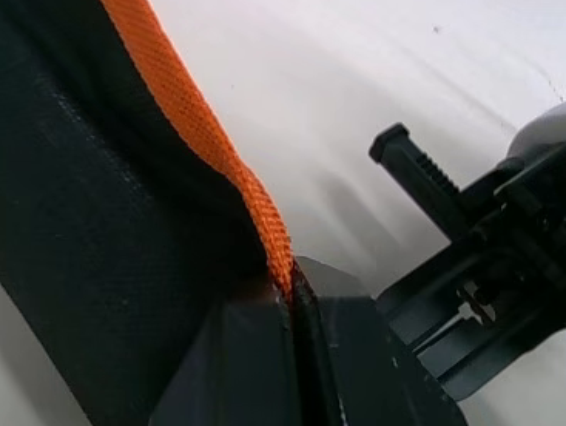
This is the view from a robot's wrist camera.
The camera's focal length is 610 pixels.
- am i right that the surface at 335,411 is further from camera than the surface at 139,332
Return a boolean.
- false
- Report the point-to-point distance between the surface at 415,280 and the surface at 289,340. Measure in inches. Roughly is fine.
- roughly 4 inches
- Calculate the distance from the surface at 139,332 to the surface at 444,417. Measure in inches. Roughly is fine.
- roughly 2 inches
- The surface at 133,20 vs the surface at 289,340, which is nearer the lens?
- the surface at 289,340
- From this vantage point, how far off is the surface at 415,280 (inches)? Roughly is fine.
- roughly 7 inches
